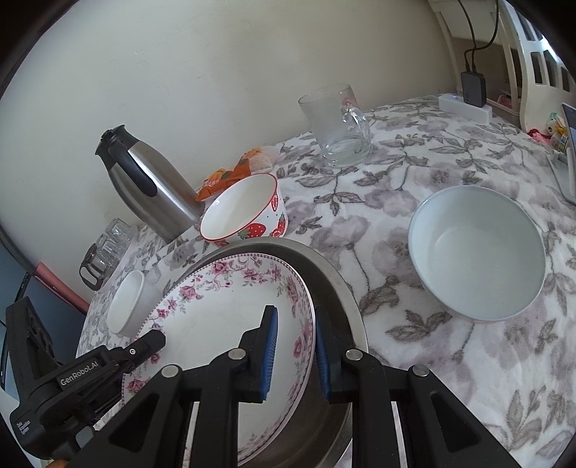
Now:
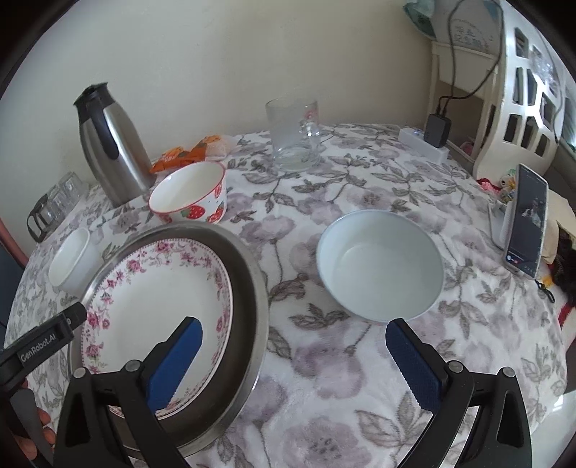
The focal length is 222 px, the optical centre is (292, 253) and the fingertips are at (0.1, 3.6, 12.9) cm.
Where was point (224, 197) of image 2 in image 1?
[283, 208]
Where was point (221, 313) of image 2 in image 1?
[299, 332]
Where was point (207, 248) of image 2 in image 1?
[273, 257]
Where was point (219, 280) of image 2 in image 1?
[293, 292]
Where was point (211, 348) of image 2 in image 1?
[287, 382]
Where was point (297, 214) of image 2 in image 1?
[367, 211]
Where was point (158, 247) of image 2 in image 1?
[215, 268]
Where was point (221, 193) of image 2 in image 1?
[279, 205]
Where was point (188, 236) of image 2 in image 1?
[249, 250]
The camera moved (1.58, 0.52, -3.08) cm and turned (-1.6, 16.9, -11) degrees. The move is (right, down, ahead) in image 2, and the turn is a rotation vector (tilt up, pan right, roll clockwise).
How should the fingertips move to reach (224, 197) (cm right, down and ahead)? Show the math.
In image 1: (283, 208)
Lens distortion: small
Without the rotation = (283, 208) rotated by (1.6, -16.9, 11) degrees = (225, 192)
Disparity in y = 192 - 197 = -5 px, too small to triangulate
Depth ≈ 27.0 cm
Right of the camera ≈ -8.7 cm
Down from the camera ≈ -7.3 cm
Offset = (right, down, depth) - fingertips = (-8.7, -7.3, 27.0) - (0.1, 3.6, 12.9) = (-8.8, -10.9, 14.1) cm
Would the fingertips close on that exact spot? no
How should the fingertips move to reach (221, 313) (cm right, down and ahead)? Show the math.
In image 1: (299, 332)
Lens distortion: small
Without the rotation = (299, 332) rotated by (1.6, -16.9, 11) degrees = (217, 322)
Disparity in y = 322 - 313 = 9 px, too small to triangulate
Depth ≈ 16.7 cm
Right of the camera ≈ -5.7 cm
Down from the camera ≈ 4.8 cm
Offset = (right, down, depth) - fingertips = (-5.7, 4.8, 16.7) - (0.1, 3.6, 12.9) = (-5.8, 1.2, 3.8) cm
Would the fingertips close on that exact spot? no
